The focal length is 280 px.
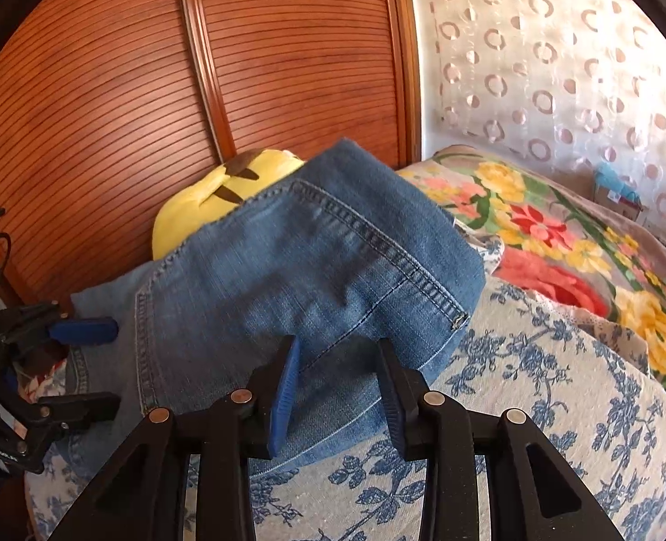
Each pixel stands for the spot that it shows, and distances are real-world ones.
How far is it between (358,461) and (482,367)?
9.0 cm

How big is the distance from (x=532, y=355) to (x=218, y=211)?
1.776ft

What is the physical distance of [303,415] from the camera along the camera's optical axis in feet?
0.328

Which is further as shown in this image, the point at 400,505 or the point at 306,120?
the point at 306,120

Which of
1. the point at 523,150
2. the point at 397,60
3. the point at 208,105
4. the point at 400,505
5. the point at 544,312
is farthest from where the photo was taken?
the point at 523,150

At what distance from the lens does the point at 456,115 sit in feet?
5.151

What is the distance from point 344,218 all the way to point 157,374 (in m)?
0.128

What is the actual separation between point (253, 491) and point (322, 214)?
0.160 m

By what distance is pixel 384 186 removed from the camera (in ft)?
0.487

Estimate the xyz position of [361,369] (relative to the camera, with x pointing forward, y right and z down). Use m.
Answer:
(0.109, 0.012, 0.041)

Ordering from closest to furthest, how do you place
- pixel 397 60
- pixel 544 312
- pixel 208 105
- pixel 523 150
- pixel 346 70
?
pixel 544 312 → pixel 208 105 → pixel 346 70 → pixel 397 60 → pixel 523 150

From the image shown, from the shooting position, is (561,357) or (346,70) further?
(346,70)

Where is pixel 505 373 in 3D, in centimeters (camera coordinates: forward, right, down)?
(13.6, 10.3, 6.2)

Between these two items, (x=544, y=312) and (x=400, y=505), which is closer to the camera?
(x=400, y=505)

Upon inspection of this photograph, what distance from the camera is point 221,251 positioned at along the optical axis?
16.2 centimetres

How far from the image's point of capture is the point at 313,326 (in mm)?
119

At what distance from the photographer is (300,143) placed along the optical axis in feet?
2.420

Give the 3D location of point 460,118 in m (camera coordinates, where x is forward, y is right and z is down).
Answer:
(1.557, 0.868, -1.045)

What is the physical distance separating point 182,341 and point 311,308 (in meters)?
0.070

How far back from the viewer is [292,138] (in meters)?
0.711

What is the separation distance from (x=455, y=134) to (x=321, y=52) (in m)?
1.422

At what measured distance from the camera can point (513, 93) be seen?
3.796 ft

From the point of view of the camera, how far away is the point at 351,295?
0.123 m
